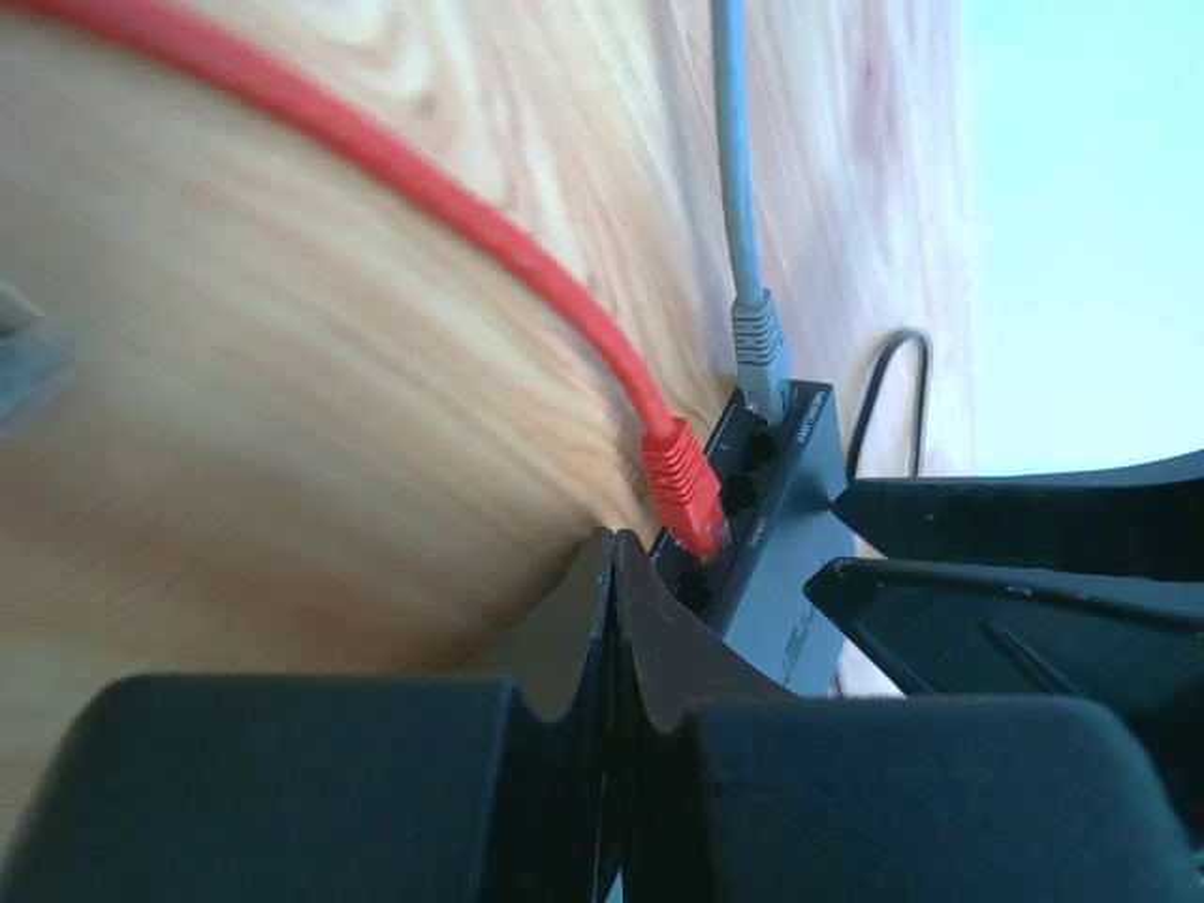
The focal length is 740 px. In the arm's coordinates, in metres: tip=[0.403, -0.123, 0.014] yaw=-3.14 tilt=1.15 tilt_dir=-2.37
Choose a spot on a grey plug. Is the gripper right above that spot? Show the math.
Grey plug: at (757, 347)
Where the gripper would land: (596, 555)
Error right in the image: about 0.041 m
Error up in the image: about 0.042 m
Image right, in the arm's axes = (cos(yaw), sin(yaw)) = (cos(-3.14), sin(-3.14)) = (-1.000, -0.002)
Image up, in the arm's axes = (-sin(yaw), cos(yaw)) = (0.002, -1.000)
Move = error right * image right + error up * image up = 0.041 * (-1.000, -0.002) + 0.042 * (0.002, -1.000) = (-0.041, -0.042) m
Goal = tip + move = (0.403, -0.123) + (-0.041, -0.042) = (0.362, -0.165) m
Length of the move = sqrt((-0.041)^2 + (-0.042)^2) = 0.059 m
Lined up (within 0.02 m)? 0.059 >= 0.02, so no
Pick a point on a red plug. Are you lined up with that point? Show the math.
Red plug: at (681, 490)
Where the gripper would land: (596, 555)
Error right in the image: about 0.009 m
Error up in the image: about 0.014 m
Image right, in the arm's axes = (cos(yaw), sin(yaw)) = (cos(-3.14), sin(-3.14)) = (-1.000, -0.002)
Image up, in the arm's axes = (-sin(yaw), cos(yaw)) = (0.002, -1.000)
Move = error right * image right + error up * image up = 0.009 * (-1.000, -0.002) + 0.014 * (0.002, -1.000) = (-0.009, -0.014) m
Goal = tip + move = (0.403, -0.123) + (-0.009, -0.014) = (0.394, -0.137) m
Length of the move = sqrt((-0.009)^2 + (-0.014)^2) = 0.017 m
Lined up (within 0.02 m)? 0.017 < 0.02, so yes
